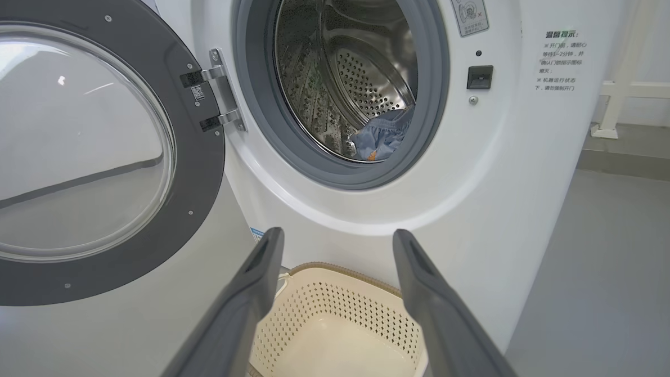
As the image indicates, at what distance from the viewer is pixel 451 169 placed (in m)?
0.325

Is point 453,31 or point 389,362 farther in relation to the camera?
point 389,362

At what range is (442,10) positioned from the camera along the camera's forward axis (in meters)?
0.249

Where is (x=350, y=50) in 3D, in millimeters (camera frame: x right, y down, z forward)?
(36, -311, 626)

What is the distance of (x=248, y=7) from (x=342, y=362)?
57.8 cm

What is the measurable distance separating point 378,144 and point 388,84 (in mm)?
226

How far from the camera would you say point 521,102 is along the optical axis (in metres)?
0.239

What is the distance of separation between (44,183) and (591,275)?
0.937 m

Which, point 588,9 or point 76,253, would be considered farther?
point 76,253

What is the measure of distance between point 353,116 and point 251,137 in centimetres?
29.2

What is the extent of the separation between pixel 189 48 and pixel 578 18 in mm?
468

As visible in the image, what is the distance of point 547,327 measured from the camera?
1.546 ft

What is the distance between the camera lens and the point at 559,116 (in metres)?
0.229

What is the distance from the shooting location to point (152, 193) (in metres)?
0.430

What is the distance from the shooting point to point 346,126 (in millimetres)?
682

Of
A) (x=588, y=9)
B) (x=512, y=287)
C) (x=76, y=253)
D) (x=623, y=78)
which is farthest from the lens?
(x=623, y=78)

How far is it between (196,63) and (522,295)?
554mm

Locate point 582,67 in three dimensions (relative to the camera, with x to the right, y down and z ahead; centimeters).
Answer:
(18.8, -9.2, 20.5)

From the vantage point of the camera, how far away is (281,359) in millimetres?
486

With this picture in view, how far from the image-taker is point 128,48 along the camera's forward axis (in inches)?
13.87

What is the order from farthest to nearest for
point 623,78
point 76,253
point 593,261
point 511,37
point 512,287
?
point 623,78, point 593,261, point 76,253, point 512,287, point 511,37

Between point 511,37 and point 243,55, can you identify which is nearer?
point 511,37

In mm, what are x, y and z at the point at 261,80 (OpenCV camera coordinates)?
(-118, -173, 441)
